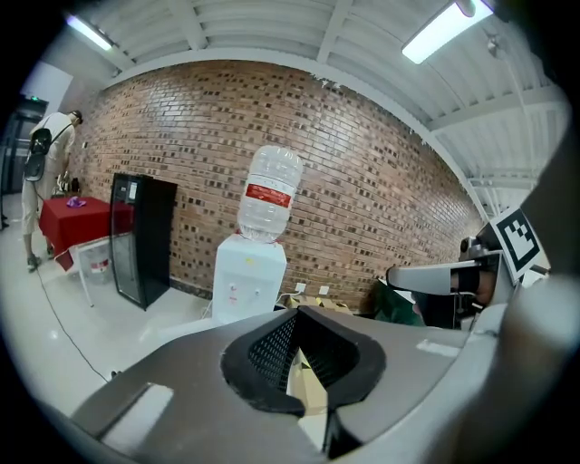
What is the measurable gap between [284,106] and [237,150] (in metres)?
0.543

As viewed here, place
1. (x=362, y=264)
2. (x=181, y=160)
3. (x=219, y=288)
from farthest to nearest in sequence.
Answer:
(x=362, y=264) → (x=181, y=160) → (x=219, y=288)

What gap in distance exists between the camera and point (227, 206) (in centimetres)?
101.6

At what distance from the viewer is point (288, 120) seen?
3.032ft

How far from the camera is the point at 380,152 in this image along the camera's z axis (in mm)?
1058

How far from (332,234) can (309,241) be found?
0.211 m

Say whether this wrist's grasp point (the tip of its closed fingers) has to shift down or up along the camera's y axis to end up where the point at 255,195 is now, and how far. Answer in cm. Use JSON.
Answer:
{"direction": "up", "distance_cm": 20.7}

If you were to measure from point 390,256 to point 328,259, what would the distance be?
0.749 metres

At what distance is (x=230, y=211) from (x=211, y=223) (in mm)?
194

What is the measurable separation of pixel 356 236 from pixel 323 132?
95.5cm

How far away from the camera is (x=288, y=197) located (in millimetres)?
571

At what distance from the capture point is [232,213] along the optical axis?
1033 mm

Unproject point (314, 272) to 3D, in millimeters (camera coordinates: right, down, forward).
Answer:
(211, 357, 1221)

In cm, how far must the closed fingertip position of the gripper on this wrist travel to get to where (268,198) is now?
47.2

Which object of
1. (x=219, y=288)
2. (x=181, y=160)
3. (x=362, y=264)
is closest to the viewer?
(x=219, y=288)

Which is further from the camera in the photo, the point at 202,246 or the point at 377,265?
the point at 377,265

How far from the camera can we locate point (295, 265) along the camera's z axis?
1.186 meters

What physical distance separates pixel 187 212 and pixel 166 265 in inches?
21.17

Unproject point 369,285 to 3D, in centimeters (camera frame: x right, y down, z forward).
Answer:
(85.7, 58.2, 134.6)

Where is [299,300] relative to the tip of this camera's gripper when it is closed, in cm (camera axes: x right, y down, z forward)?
(5.9, 54.0, 102.8)

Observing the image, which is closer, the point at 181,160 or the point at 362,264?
the point at 181,160

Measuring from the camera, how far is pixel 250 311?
0.613 m

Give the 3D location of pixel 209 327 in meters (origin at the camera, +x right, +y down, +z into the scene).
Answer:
(-0.427, 0.491, 0.566)

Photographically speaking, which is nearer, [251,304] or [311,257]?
[251,304]

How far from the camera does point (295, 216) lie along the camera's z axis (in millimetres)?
1097

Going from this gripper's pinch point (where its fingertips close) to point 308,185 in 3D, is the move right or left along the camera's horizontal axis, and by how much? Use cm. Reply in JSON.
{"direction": "right", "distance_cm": 12.5}

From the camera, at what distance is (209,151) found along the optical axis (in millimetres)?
907
